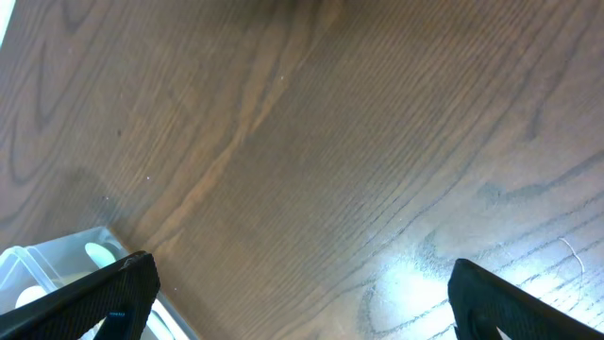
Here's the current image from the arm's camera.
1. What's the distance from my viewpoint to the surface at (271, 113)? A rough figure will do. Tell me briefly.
The surface at (271, 113) has a depth from the camera of 0.29 m.
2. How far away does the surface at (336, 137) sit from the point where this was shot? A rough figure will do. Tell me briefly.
Looking through the camera, the surface at (336, 137) is about 0.27 m away.
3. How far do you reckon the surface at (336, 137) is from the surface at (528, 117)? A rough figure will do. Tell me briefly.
The surface at (336, 137) and the surface at (528, 117) sit about 0.15 m from each other.
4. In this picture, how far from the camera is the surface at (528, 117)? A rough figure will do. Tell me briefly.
From where the picture was taken, the surface at (528, 117) is about 0.22 m away.
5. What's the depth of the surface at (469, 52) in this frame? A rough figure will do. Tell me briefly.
The surface at (469, 52) is at a depth of 0.23 m.
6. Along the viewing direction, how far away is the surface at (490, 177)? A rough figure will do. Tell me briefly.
Relative to the camera, the surface at (490, 177) sits at a depth of 0.24 m.
